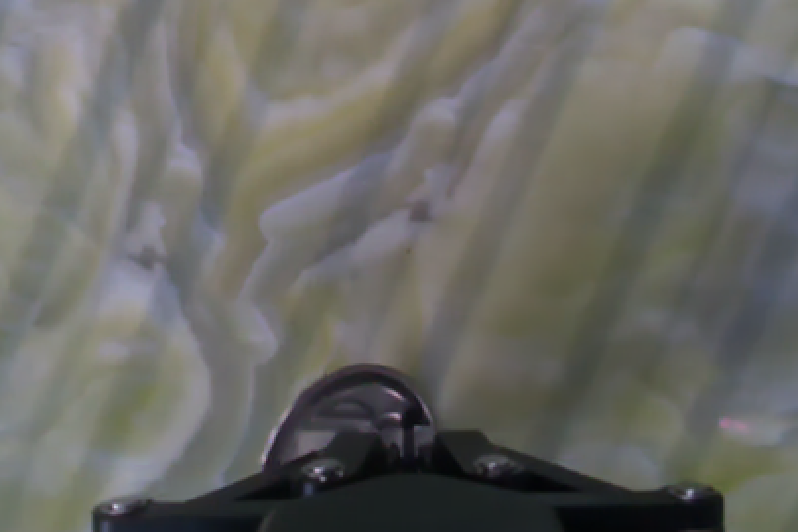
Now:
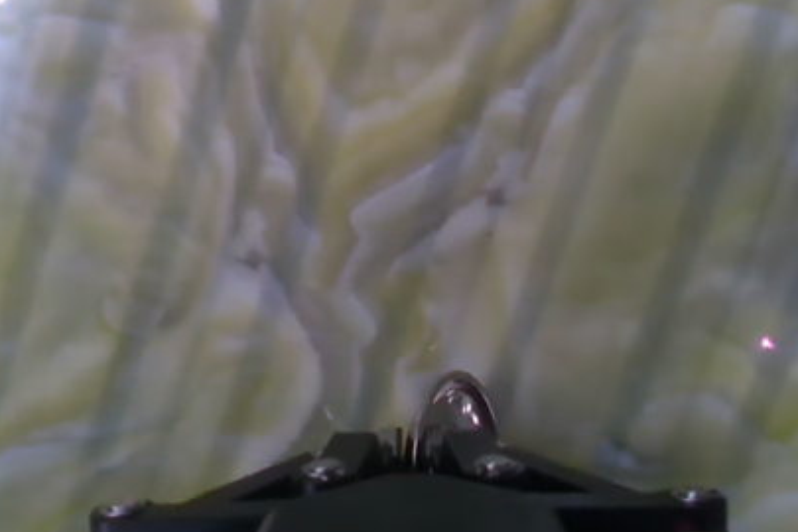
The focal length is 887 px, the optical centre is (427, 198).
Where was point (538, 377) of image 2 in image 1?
[449, 413]
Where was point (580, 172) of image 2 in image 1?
[510, 192]
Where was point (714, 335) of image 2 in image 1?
[642, 382]
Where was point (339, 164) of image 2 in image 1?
[252, 162]
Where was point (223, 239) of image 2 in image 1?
[116, 233]
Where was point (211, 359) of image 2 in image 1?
[91, 365]
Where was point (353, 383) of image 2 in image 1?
[246, 403]
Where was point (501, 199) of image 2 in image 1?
[424, 215]
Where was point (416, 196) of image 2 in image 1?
[332, 203]
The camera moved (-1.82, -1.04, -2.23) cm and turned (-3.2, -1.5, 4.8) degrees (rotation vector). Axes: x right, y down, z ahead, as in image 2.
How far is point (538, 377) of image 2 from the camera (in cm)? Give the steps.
In image 1: (449, 413)
Lens distortion: small
Corrected for the turn = (449, 413) rotated by (3.2, 1.5, -4.8) degrees = (488, 358)
Disparity in x = 488 - 538 = -50 px
Pixels from centre = 488 - 427 = 61 px
Depth = (focal length × move right - pixels from centre × move ahead) / disparity = (887 × (-1.82) - 61 × (-2.23)) / (-50) = (-1614.34 - (-136.03)) / (-50) = -1478.31 / (-50) = 29.6 cm
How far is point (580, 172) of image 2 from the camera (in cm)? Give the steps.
In image 1: (510, 192)
Lens distortion: small
Corrected for the turn = (510, 192) rotated by (3.2, 1.5, -4.8) degrees = (531, 134)
Disparity in x = 531 - 580 = -49 px
Pixels from centre = 531 - 427 = 104 px
Depth = (focal length × move right - pixels from centre × move ahead) / disparity = (887 × (-1.82) - 104 × (-2.23)) / (-49) = (-1614.34 - (-231.92)) / (-49) = -1382.42 / (-49) = 28.2 cm
